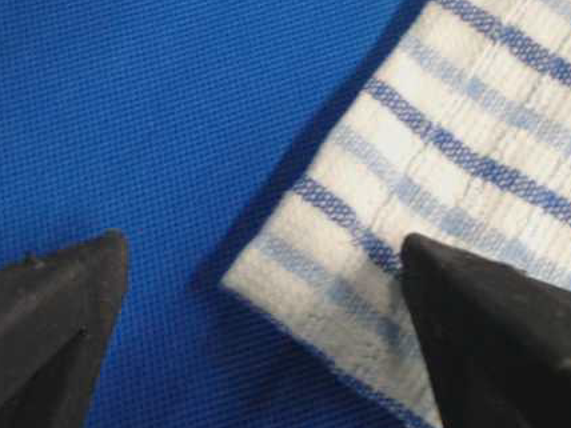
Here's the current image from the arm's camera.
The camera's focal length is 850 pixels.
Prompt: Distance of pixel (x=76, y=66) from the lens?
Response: About 17.9 centimeters from the camera.

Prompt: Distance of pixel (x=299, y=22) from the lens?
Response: About 18.2 centimeters from the camera.

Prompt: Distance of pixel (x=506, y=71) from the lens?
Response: About 17.7 centimeters from the camera.

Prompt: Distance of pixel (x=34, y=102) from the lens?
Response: About 17.7 centimeters from the camera.

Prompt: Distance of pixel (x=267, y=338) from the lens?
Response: About 16.2 centimeters from the camera.

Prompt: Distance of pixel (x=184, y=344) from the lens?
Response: About 16.2 centimeters from the camera.

